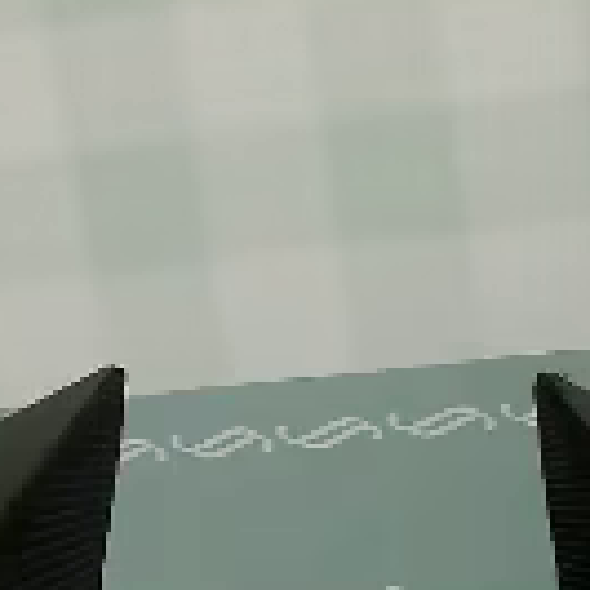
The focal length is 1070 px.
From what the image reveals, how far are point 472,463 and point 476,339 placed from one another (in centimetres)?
3.9

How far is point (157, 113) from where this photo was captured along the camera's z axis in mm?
321

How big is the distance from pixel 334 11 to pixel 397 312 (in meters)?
0.092

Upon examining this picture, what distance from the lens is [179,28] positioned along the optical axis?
31.5 centimetres

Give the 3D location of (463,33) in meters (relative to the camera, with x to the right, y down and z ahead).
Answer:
(0.049, -0.076, 0.304)

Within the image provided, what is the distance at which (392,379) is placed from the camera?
0.328 meters

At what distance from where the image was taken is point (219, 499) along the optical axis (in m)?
0.343

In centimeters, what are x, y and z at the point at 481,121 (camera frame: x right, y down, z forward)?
(5.5, -5.1, 30.9)

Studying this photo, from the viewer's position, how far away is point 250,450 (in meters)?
0.338

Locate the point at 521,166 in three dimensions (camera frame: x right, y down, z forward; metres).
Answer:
(0.066, -0.038, 0.310)

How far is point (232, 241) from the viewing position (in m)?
0.326

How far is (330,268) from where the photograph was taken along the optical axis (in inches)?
12.73

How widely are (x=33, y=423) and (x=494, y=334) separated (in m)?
0.232

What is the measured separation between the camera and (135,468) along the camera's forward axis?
34.5cm

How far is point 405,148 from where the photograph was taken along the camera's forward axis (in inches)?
12.33

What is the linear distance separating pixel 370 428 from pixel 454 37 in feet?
0.398

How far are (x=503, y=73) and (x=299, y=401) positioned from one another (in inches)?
4.62

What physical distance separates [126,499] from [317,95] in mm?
142
